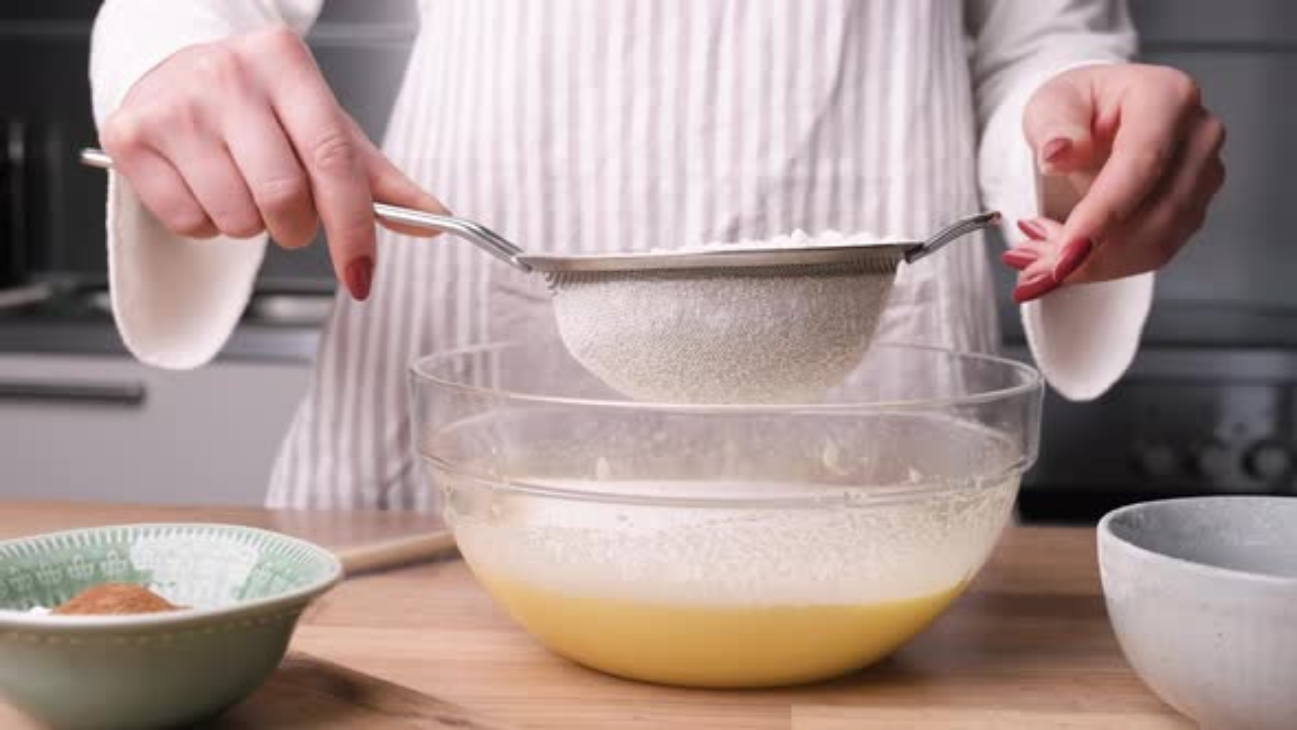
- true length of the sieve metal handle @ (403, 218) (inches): 6.5
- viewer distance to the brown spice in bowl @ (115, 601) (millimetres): 740
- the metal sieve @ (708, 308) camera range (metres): 0.833
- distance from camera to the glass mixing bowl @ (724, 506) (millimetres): 781
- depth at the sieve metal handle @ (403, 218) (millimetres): 869
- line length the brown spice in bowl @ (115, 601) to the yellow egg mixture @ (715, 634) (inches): 7.7
